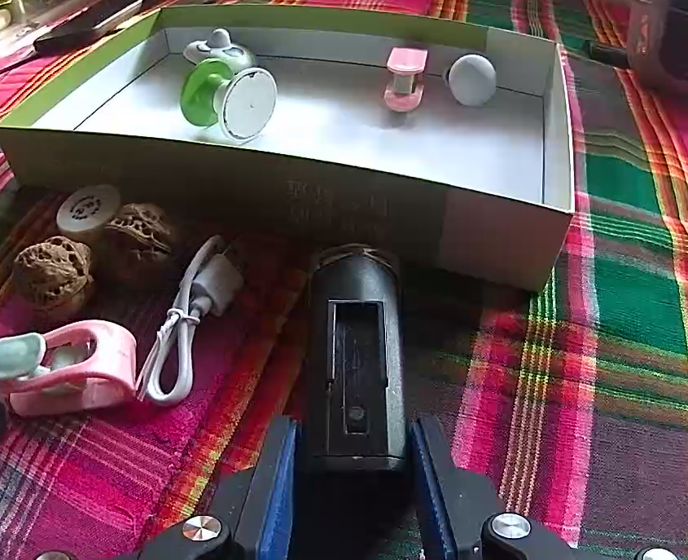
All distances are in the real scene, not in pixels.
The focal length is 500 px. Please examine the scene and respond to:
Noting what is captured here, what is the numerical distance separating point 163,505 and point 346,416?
0.054 m

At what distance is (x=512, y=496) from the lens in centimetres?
11.4

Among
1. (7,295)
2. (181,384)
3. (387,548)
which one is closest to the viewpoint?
(387,548)

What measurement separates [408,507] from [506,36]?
0.735 ft

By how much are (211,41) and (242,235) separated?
0.449ft

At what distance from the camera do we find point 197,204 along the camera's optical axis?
17.6cm

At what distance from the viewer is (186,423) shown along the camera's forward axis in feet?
0.426

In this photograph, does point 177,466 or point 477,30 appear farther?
point 477,30

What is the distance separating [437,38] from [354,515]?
23.0 cm

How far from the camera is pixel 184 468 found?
0.121 metres

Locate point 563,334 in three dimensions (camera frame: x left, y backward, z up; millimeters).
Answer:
(-69, -146, -17)

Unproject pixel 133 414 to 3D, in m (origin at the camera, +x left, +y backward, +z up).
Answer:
(0.061, -0.131, -0.038)

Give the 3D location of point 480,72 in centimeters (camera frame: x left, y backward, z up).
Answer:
(-6.5, -22.1, 10.1)

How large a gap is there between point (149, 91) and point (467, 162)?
0.183 metres

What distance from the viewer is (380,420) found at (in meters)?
0.109

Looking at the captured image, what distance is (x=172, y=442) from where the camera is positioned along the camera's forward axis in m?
0.126

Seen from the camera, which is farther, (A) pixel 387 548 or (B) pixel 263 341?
(B) pixel 263 341

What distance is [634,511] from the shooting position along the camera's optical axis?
0.107m

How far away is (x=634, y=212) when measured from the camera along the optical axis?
187 millimetres

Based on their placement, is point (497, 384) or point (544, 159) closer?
point (497, 384)

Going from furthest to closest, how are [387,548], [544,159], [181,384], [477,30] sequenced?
1. [477,30]
2. [544,159]
3. [181,384]
4. [387,548]

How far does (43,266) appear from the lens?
0.136 meters

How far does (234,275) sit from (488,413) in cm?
8.6
